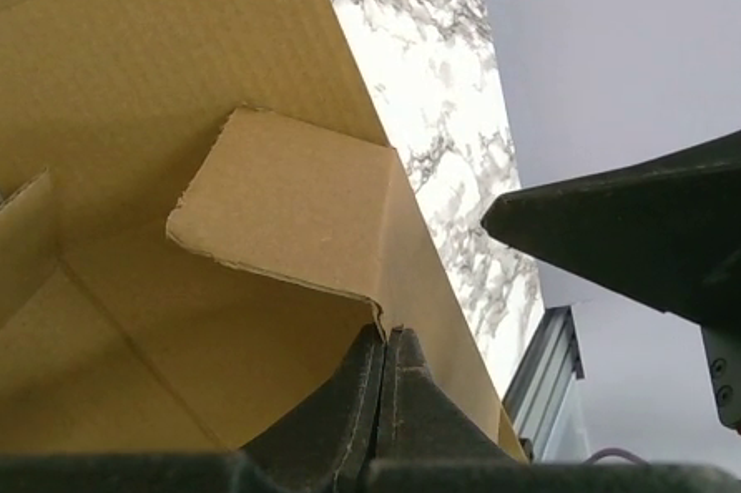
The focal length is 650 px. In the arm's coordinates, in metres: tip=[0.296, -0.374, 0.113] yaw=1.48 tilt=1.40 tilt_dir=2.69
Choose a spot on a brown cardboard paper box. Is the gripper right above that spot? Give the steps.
Brown cardboard paper box: pixel (143, 216)
Going straight down, the gripper lands at: (155, 363)
Gap right in the picture: about -0.020 m
Gap up in the picture: about 0.035 m
Picture right, in the arm's axes = (cos(yaw), sin(yaw)) = (cos(1.48), sin(1.48)) = (0.091, 0.996)
Picture up, in the arm's axes = (-sin(yaw), cos(yaw)) = (-0.996, 0.091)
Move = gap right * picture right + gap up * picture up = -0.020 * (0.091, 0.996) + 0.035 * (-0.996, 0.091) = (-0.037, -0.017) m
Target = tip + move = (0.296, -0.374) + (-0.037, -0.017) = (0.259, -0.391) m
Length of the move = sqrt((-0.037)^2 + (-0.017)^2) = 0.041 m
Lined up (within 0.02 m)? 0.041 >= 0.02, so no
